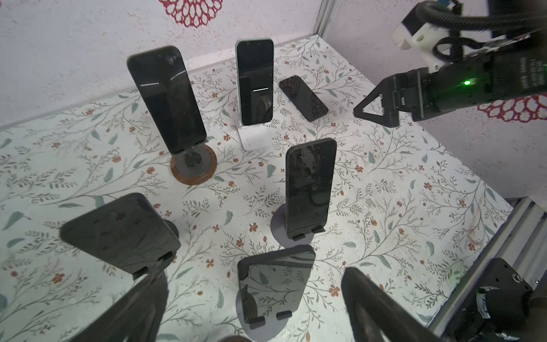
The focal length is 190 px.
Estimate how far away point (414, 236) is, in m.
0.39
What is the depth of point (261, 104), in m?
0.39
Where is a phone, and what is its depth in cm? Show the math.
Pixel: (275, 281)
Endpoints: (240, 295), (307, 280)
Apparent span = sqrt((307 - 240)**2 + (295 - 280)**2) = 69 px
Real span ~ 7.0 cm
Depth = focal length * real span / apparent span = 190 * 7.0 / 69 = 19.3 cm
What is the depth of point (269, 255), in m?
0.16
